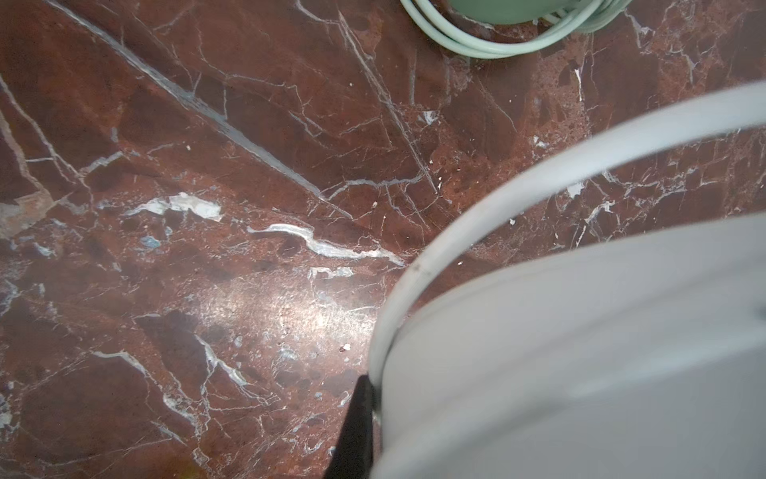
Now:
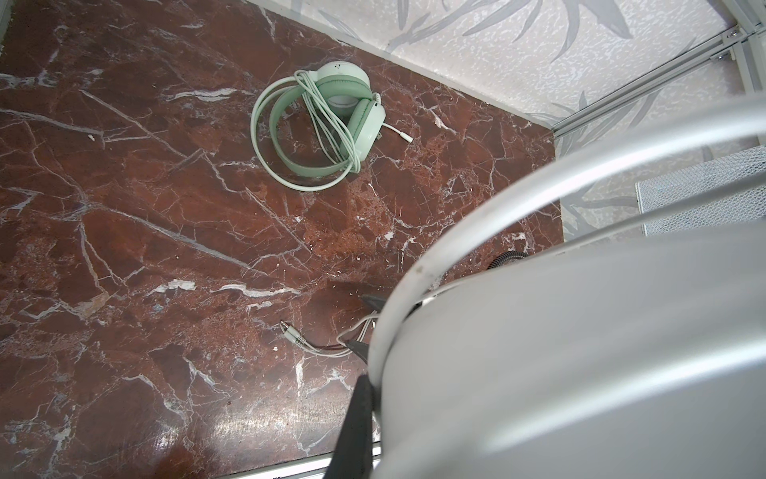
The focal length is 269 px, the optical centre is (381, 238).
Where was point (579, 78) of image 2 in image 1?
out of view
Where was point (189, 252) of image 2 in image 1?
[213, 141]
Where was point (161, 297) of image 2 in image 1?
[157, 224]
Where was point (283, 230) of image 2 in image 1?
[398, 134]
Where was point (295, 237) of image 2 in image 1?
[415, 154]
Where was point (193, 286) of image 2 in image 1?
[217, 214]
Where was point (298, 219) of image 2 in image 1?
[429, 118]
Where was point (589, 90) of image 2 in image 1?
out of view
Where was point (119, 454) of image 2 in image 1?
[94, 457]
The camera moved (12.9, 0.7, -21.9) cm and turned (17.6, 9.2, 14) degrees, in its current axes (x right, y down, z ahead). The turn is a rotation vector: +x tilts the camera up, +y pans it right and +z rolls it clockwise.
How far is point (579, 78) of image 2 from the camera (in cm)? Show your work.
In image 1: out of view, so can't triangulate
Depth ≈ 68.5 cm
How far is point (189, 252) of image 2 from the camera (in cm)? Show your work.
In image 1: (213, 141)
Lens distortion: small
Corrected for the turn = (213, 141) rotated by (-17.6, -9.2, -14) degrees = (144, 272)
Shift in x = 144 - 189 = -45 px
Pixels from centre = 144 - 381 = -237 px
Depth = (focal length * move right - pixels from centre * move ahead) / shift = (269 * 12.9 - (-237) * (-21.9)) / (-45) = (3470.1 - 5190.3) / (-45) = -1720.2 / (-45) = 38.2 cm
